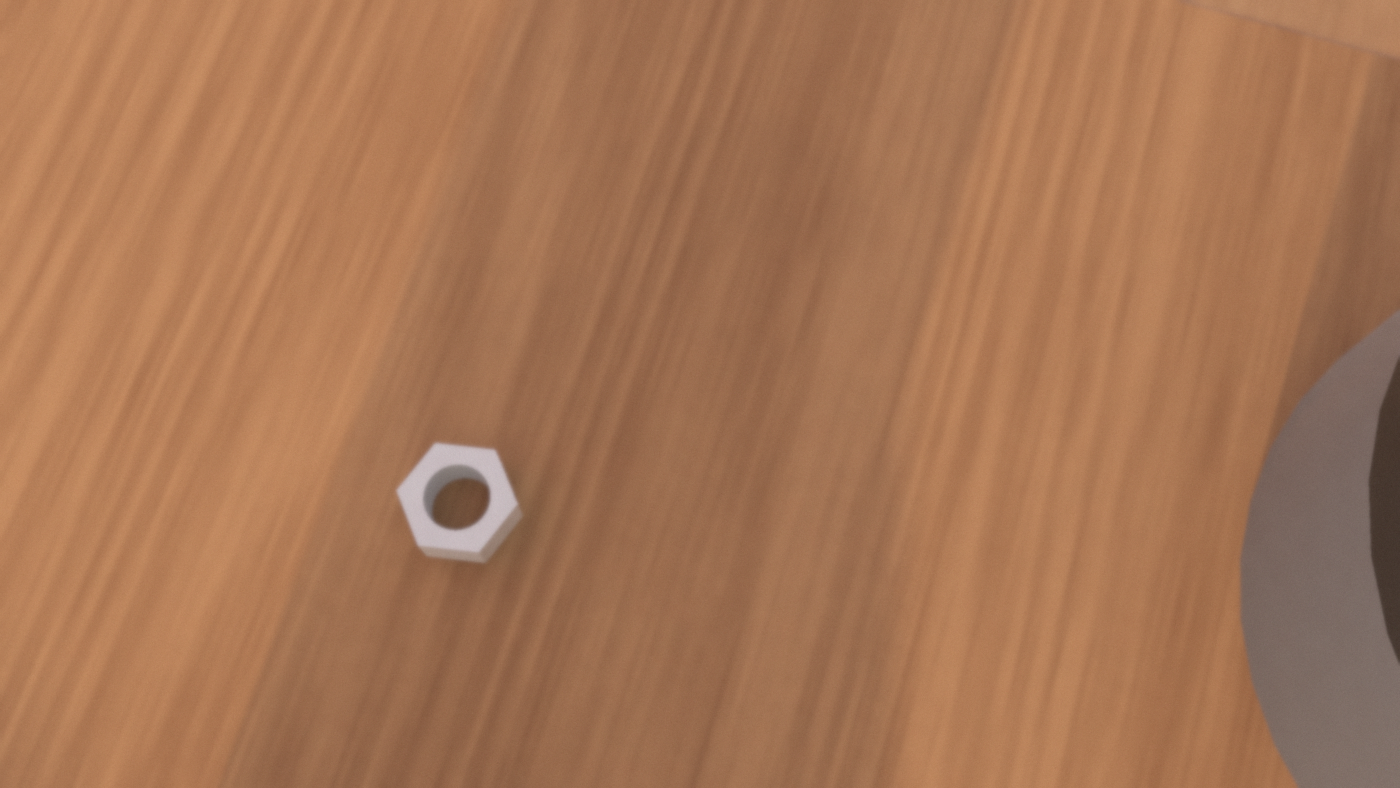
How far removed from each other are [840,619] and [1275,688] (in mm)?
51

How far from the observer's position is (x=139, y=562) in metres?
0.198

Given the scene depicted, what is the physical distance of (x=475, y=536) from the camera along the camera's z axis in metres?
0.192

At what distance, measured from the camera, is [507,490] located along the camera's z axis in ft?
0.636

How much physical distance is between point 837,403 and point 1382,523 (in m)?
0.070

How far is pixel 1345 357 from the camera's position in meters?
0.198

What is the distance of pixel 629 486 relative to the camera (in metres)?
0.201

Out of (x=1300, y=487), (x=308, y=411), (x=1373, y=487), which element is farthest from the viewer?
(x=308, y=411)

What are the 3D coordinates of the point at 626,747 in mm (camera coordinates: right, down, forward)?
(-9, 42, 192)

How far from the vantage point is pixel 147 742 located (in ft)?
0.629

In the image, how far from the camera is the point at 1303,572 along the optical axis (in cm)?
17.6

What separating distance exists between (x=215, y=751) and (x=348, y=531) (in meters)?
0.030

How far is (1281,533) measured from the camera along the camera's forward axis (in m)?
0.184

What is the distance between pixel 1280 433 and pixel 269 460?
128 millimetres

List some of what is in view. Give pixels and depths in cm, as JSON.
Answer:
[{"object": "nut", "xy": [440, 474], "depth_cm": 19.6}]

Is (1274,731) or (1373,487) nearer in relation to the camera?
(1373,487)

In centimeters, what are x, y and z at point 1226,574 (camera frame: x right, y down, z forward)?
(6.5, 2.2, 19.8)

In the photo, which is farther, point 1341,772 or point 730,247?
point 730,247
